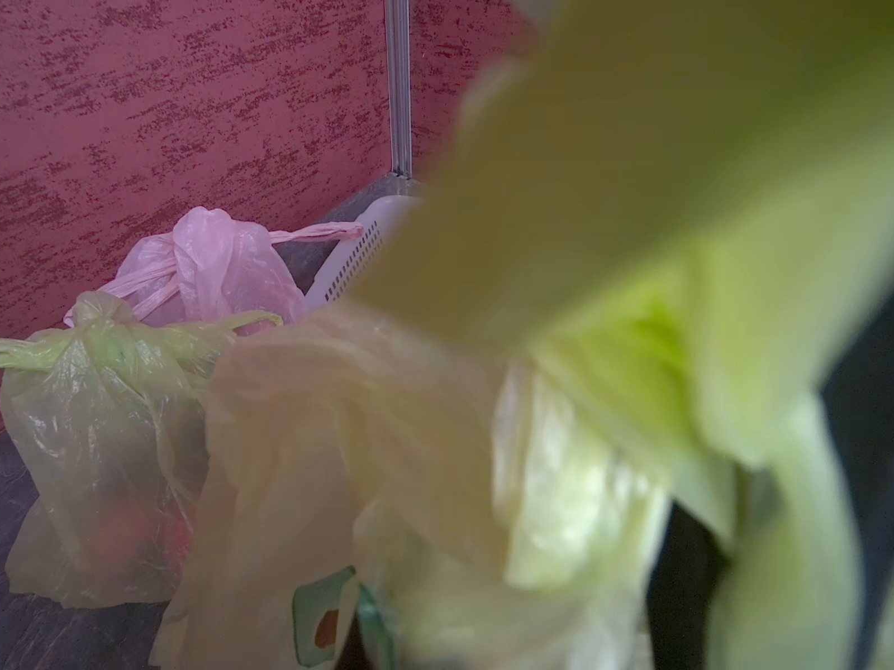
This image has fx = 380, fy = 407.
(1) how far do the fingers have to go forward to get to the pink bag at column 208, row 271
(Unit: cm) Return JSON.
Solution: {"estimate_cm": 29.2}
(2) Which way is the pink bag at column 208, row 271 from the fingertips, left or right, and how far? (Unit: cm) Return JSON. Positive means right.
Solution: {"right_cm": -18.6}
